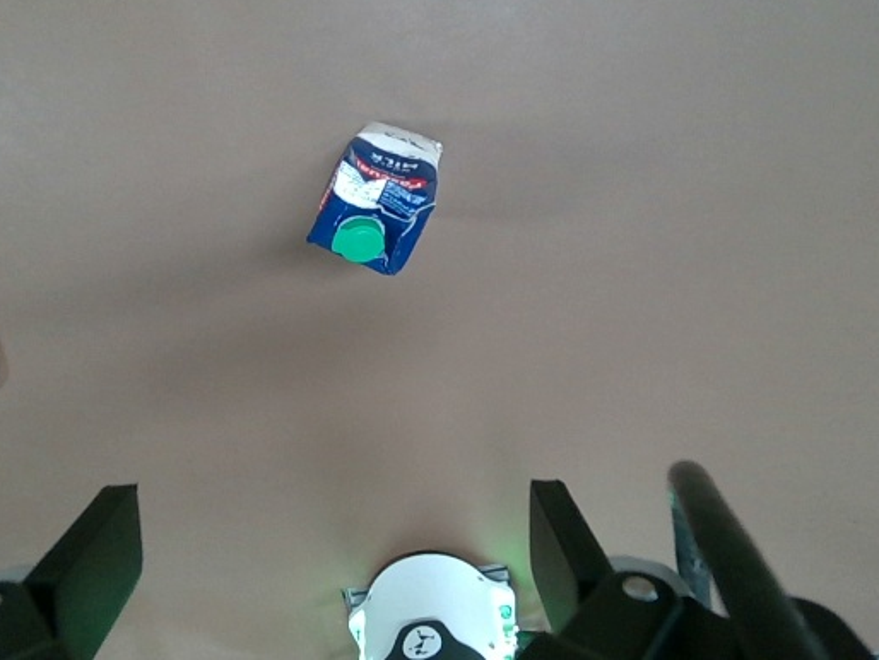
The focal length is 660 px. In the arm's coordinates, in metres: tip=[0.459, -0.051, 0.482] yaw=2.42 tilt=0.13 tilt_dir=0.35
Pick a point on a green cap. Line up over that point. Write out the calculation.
Green cap: pixel (361, 236)
Going straight down, the gripper lands at: (384, 242)
Offset right in the picture ≈ -0.015 m
Offset up in the picture ≈ 0.004 m
Picture right, in the arm's axes = (cos(yaw), sin(yaw)) = (cos(2.42), sin(2.42)) = (-0.751, 0.661)
Picture up, in the arm's axes = (-sin(yaw), cos(yaw)) = (-0.661, -0.751)
Move = offset right * picture right + offset up * picture up = -0.015 * (-0.751, 0.661) + 0.004 * (-0.661, -0.751) = (0.009, -0.013) m
Goal = tip + move = (0.459, -0.051) + (0.009, -0.013) = (0.468, -0.064) m
Distance to move = sqrt(0.009^2 + (-0.013)^2) = 0.016 m
Lined up before moving (within 0.02 m)? 0.016 < 0.02, so yes
